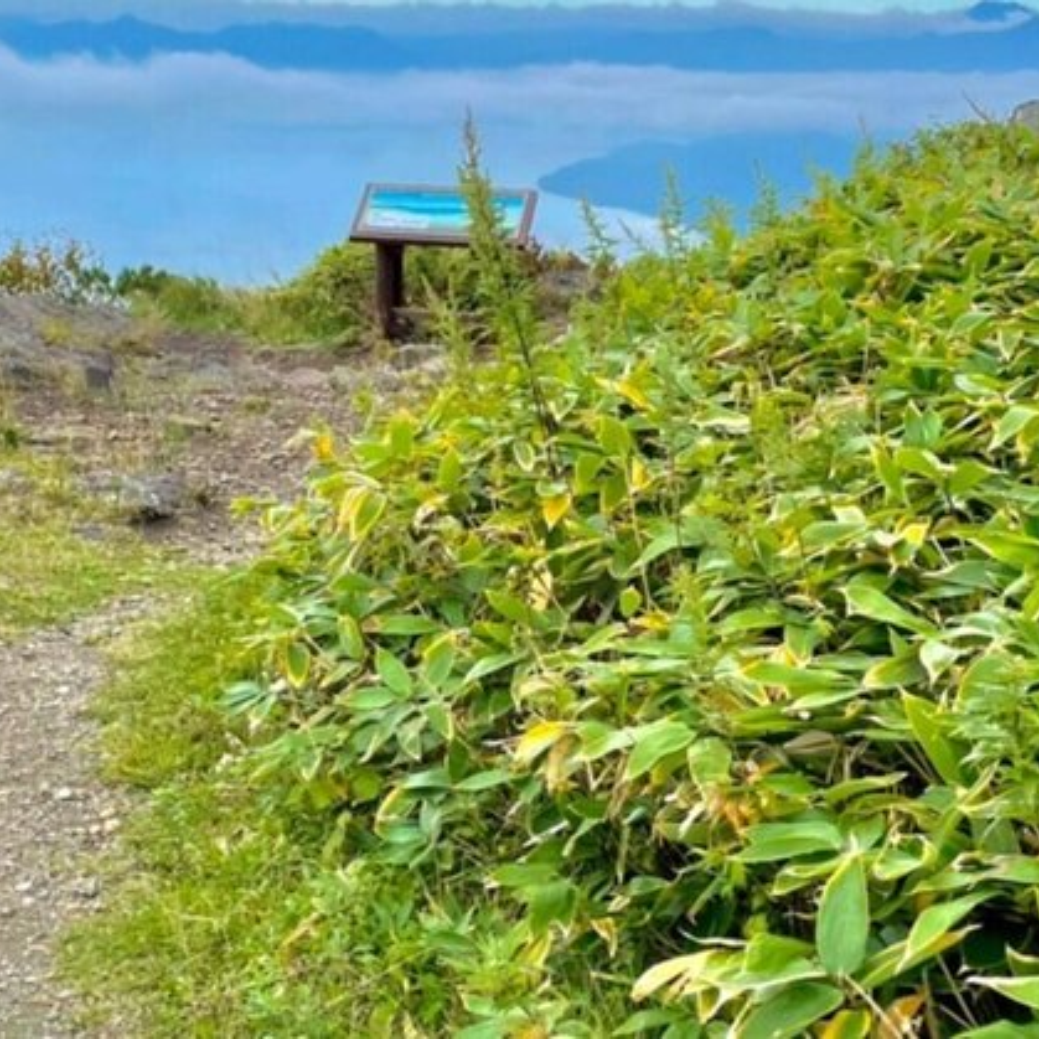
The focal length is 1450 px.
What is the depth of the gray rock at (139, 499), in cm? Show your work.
Edge pixels: (89, 493), (205, 493)
Actual size ≈ 37.9 cm
Size in the image = 205 - 89 = 116 px
Distance from the camera = focal length * actual size / size in the image = 1450 * 37.9 / 116 = 473.8 cm
